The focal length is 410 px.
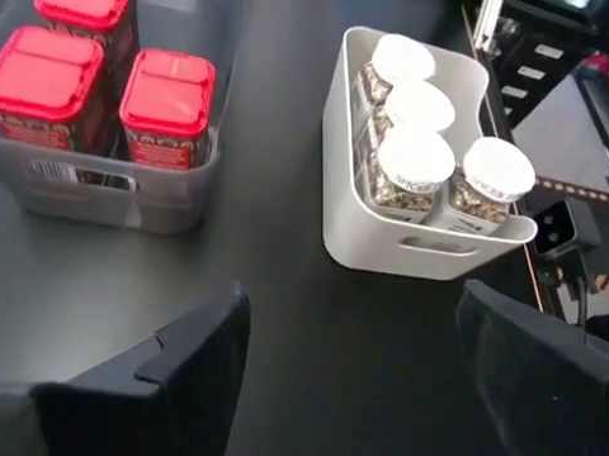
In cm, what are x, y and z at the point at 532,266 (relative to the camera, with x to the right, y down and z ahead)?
(21.1, 3.6, 37.4)

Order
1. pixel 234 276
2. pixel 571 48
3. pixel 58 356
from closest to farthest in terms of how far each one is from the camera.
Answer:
pixel 58 356, pixel 234 276, pixel 571 48

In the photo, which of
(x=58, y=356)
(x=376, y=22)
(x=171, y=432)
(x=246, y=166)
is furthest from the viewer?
(x=376, y=22)

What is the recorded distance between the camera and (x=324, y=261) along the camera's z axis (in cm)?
31.8

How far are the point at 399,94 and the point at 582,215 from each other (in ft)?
0.676

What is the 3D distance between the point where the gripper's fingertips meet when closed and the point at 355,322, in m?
0.198

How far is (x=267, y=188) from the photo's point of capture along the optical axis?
34.0cm

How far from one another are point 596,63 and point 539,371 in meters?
3.090

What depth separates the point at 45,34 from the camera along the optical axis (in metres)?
0.244

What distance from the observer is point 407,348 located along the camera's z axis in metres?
0.299

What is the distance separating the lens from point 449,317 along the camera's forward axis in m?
0.323

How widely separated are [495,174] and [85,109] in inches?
9.74

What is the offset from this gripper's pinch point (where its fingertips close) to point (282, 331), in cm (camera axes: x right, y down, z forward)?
(-2.8, 5.1, 17.2)

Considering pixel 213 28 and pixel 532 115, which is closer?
pixel 213 28

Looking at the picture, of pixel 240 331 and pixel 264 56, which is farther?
pixel 264 56

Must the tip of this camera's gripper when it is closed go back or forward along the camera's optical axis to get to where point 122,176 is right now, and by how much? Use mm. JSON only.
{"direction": "forward", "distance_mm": 121}

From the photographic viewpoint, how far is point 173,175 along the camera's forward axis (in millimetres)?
227

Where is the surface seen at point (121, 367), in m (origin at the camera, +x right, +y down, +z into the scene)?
(-0.028, 0.021, 0.063)

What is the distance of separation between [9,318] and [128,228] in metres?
0.087

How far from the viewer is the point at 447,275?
0.322 m

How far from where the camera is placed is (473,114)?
37.6 cm

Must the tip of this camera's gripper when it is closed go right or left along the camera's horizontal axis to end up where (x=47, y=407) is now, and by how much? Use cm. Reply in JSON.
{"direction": "left", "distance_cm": 3.6}

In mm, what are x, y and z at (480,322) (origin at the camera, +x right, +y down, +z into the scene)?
(39, 21, 91)

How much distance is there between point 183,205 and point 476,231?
19.4 cm

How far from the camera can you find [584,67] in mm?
2486

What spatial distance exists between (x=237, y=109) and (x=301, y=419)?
26.4 centimetres

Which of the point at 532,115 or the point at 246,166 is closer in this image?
the point at 246,166
